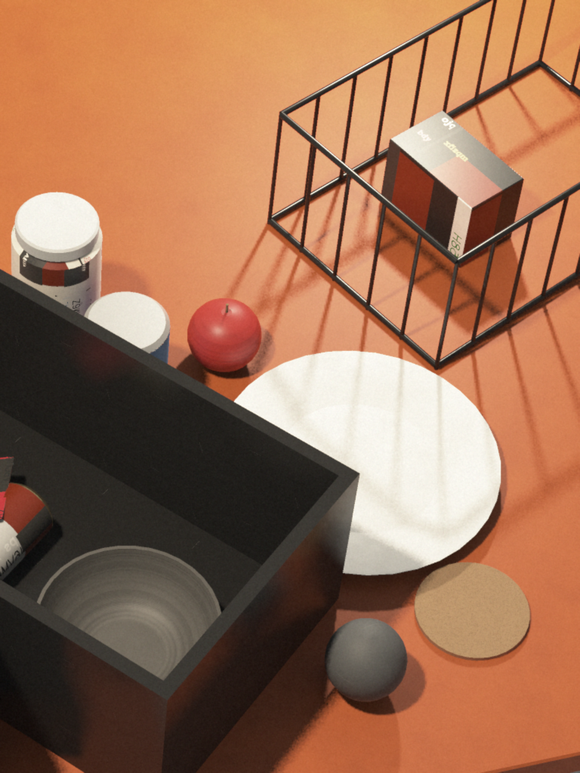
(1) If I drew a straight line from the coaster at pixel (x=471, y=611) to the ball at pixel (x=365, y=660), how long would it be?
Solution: 0.15 meters
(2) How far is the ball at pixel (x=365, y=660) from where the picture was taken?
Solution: 1.90 meters
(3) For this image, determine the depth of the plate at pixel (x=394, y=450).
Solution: 2.11 meters
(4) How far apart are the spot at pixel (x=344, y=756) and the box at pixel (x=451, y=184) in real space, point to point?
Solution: 0.58 meters
